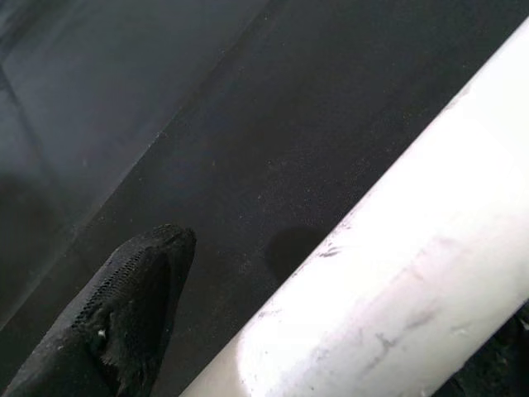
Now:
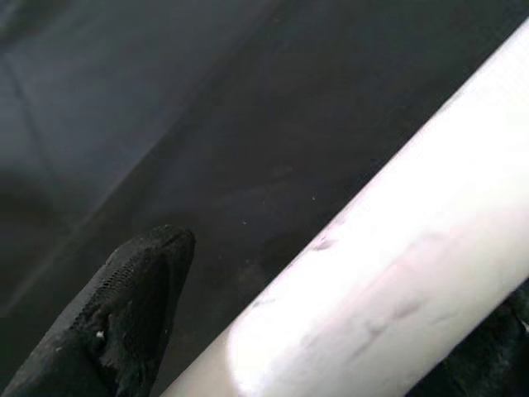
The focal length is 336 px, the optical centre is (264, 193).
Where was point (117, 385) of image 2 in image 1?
on the gripper
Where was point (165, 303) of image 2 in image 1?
on the gripper
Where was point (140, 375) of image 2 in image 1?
on the gripper
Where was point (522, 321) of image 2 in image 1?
on the gripper
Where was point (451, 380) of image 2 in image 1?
on the gripper
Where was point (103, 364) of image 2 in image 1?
on the gripper
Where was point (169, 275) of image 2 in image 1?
on the gripper
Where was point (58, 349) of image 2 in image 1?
on the gripper
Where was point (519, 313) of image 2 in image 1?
on the gripper
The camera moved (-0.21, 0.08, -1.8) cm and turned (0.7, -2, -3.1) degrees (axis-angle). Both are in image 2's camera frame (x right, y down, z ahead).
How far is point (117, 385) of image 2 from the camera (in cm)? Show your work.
In image 1: it moves with the camera, so can't triangulate
Depth ≈ 6.1 cm
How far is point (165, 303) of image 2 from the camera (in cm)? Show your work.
In image 1: it moves with the camera, so can't triangulate
Depth ≈ 8.0 cm
